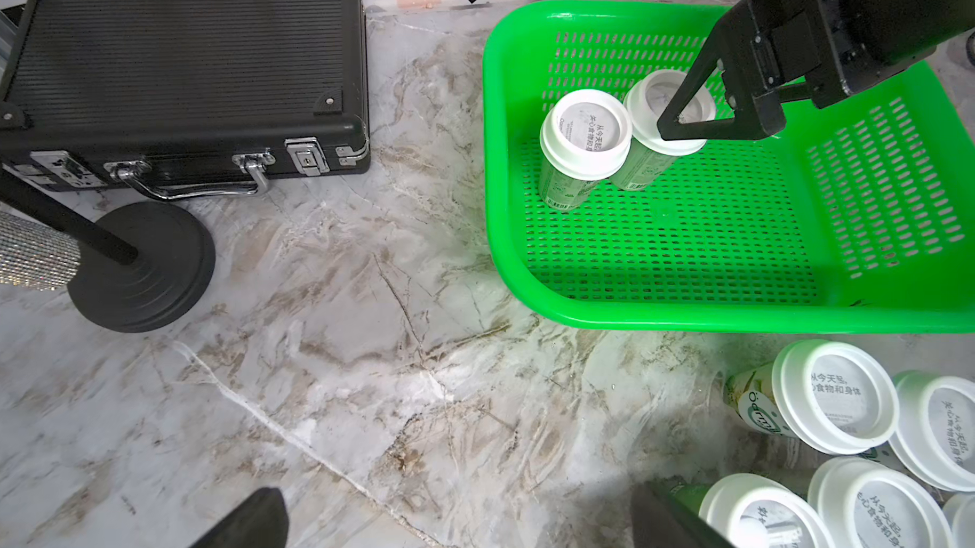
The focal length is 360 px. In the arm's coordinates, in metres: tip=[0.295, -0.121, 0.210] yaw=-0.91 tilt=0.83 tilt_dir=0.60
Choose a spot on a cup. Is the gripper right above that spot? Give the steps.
Cup: at (585, 127)
Where the gripper would land: (440, 461)
Offset right in the picture ≈ 0.109 m
Offset up in the picture ≈ 0.225 m
Picture right, in the arm's axes = (cos(yaw), sin(yaw)) = (cos(-0.91), sin(-0.91)) = (0.614, -0.790)
Picture up, in the arm's axes = (-sin(yaw), cos(yaw)) = (0.790, 0.614)
Move = offset right × picture right + offset up × picture up = 0.109 × (0.614, -0.790) + 0.225 × (0.790, 0.614) = (0.245, 0.052) m
Goal = tip + move = (0.295, -0.121) + (0.245, 0.052) = (0.540, -0.069) m
Length of the move = √(0.245² + 0.052²) = 0.250 m
Lined up (within 0.02 m)? 0.250 ≥ 0.02, so no
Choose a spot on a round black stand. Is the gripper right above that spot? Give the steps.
Round black stand: at (137, 296)
Where the gripper would land: (440, 461)
Offset right in the picture ≈ -0.246 m
Offset up in the picture ≈ 0.118 m
Picture right, in the arm's axes = (cos(yaw), sin(yaw)) = (cos(-0.91), sin(-0.91)) = (0.614, -0.790)
Picture up, in the arm's axes = (-sin(yaw), cos(yaw)) = (0.790, 0.614)
Move = offset right × picture right + offset up × picture up = -0.246 × (0.614, -0.790) + 0.118 × (0.790, 0.614) = (-0.058, 0.267) m
Goal = tip + move = (0.295, -0.121) + (-0.058, 0.267) = (0.237, 0.146) m
Length of the move = √((-0.058)² + 0.267²) = 0.273 m
Lined up (within 0.02 m)? 0.273 ≥ 0.02, so no
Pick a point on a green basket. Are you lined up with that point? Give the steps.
Green basket: at (802, 231)
Where the gripper would land: (440, 461)
Offset right in the picture ≈ 0.351 m
Offset up in the picture ≈ 0.189 m
Picture right, in the arm's axes = (cos(yaw), sin(yaw)) = (cos(-0.91), sin(-0.91)) = (0.614, -0.790)
Picture up, in the arm's axes = (-sin(yaw), cos(yaw)) = (0.790, 0.614)
Move = offset right × picture right + offset up × picture up = 0.351 × (0.614, -0.790) + 0.189 × (0.790, 0.614) = (0.365, -0.161) m
Goal = tip + move = (0.295, -0.121) + (0.365, -0.161) = (0.660, -0.282) m
Length of the move = √(0.365² + (-0.161)²) = 0.399 m
Lined up (within 0.02 m)? 0.399 ≥ 0.02, so no
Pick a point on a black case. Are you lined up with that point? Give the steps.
Black case: at (183, 76)
Where the gripper would land: (440, 461)
Offset right in the picture ≈ -0.222 m
Offset up in the picture ≈ 0.288 m
Picture right, in the arm's axes = (cos(yaw), sin(yaw)) = (cos(-0.91), sin(-0.91)) = (0.614, -0.790)
Picture up, in the arm's axes = (-sin(yaw), cos(yaw)) = (0.790, 0.614)
Move = offset right × picture right + offset up × picture up = -0.222 × (0.614, -0.790) + 0.288 × (0.790, 0.614) = (0.091, 0.352) m
Goal = tip + move = (0.295, -0.121) + (0.091, 0.352) = (0.386, 0.231) m
Length of the move = √(0.091² + 0.352²) = 0.364 m
Lined up (within 0.02 m)? 0.364 ≥ 0.02, so no
